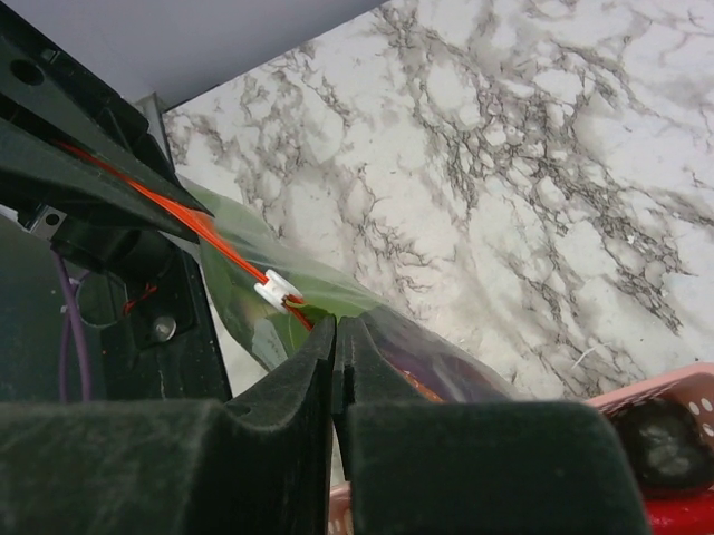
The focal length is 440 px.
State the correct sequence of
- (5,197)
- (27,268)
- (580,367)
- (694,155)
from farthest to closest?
(27,268), (694,155), (580,367), (5,197)

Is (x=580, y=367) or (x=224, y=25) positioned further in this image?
(x=224, y=25)

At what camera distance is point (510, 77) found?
0.503 m

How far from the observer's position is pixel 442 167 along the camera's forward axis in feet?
1.549

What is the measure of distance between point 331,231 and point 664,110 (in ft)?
1.183

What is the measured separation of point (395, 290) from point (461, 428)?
394 millimetres

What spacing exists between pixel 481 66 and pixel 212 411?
0.570m

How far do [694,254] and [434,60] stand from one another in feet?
1.169

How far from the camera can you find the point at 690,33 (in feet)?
1.547

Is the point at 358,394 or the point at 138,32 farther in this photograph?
the point at 138,32

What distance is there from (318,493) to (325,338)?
0.051 metres

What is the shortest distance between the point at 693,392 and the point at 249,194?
0.454 metres

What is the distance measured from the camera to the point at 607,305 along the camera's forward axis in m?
0.374

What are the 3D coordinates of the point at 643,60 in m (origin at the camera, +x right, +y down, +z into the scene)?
(0.309, -0.227, 0.471)

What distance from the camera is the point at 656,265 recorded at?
0.379 metres

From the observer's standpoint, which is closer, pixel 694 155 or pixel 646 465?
pixel 646 465

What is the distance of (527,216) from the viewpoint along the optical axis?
426 mm

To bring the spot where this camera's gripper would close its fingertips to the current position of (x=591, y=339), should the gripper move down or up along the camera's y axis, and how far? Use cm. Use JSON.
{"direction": "down", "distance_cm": 4.0}

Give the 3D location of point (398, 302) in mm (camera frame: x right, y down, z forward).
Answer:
(38, 31, 420)

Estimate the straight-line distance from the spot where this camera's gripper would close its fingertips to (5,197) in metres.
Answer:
0.166

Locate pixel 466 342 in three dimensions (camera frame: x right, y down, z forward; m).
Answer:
(0.096, 0.065, 0.389)

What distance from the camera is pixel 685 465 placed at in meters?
0.272

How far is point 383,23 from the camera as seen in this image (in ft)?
1.944

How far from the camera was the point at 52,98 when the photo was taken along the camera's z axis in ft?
0.529

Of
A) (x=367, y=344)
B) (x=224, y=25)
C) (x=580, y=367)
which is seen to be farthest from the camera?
(x=224, y=25)

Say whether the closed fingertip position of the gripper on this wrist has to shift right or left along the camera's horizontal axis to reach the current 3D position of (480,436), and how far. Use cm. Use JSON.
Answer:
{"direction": "right", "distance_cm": 1.6}

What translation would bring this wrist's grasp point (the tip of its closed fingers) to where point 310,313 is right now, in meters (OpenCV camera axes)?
(-0.012, -0.001, 0.021)
